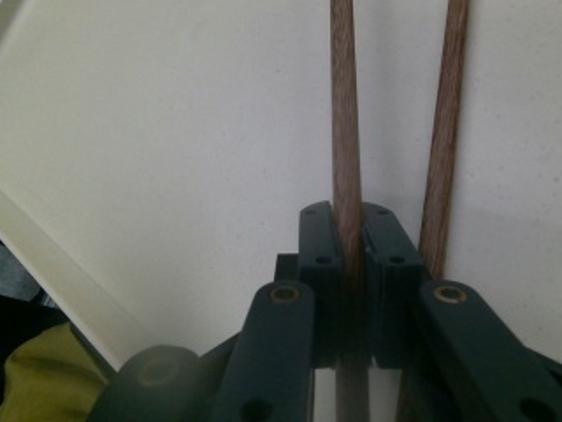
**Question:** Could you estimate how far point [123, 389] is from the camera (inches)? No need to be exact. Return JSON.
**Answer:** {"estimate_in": 2}

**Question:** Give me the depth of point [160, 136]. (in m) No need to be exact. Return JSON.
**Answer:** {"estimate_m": 0.17}

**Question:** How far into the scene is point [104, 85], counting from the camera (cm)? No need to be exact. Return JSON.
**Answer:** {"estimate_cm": 21}

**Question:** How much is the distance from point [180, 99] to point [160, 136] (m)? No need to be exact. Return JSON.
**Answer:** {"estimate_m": 0.02}

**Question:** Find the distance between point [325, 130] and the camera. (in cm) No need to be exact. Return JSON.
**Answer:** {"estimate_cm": 13}

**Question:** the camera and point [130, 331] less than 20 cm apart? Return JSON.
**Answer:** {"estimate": true}

